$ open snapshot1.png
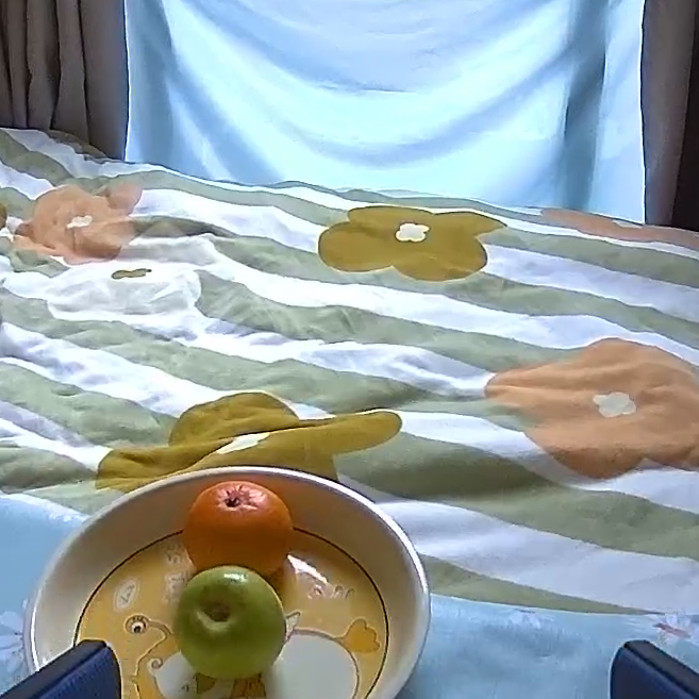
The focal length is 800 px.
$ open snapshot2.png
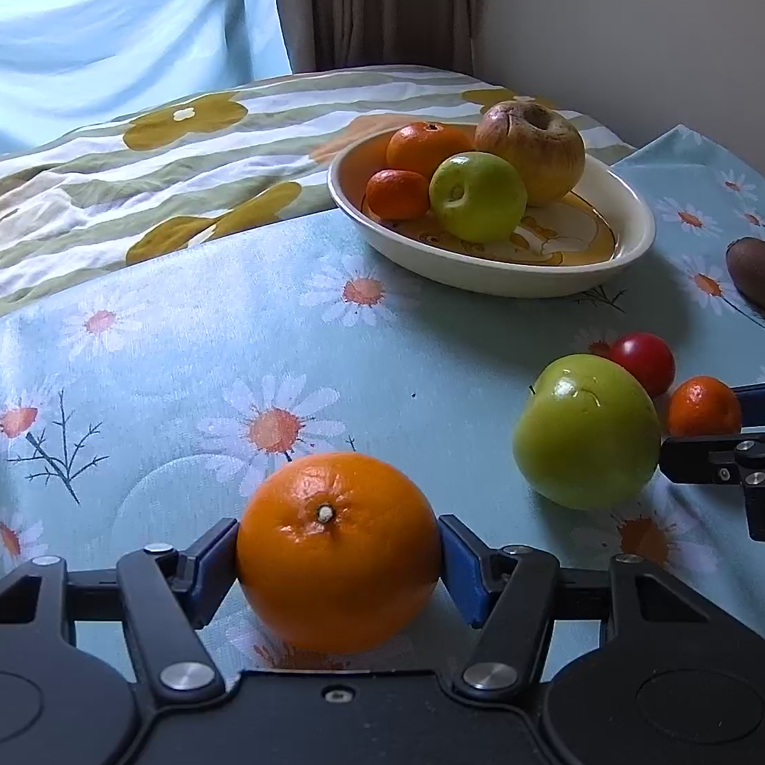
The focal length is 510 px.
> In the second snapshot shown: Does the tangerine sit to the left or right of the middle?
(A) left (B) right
B
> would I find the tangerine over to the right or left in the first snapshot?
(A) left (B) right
A
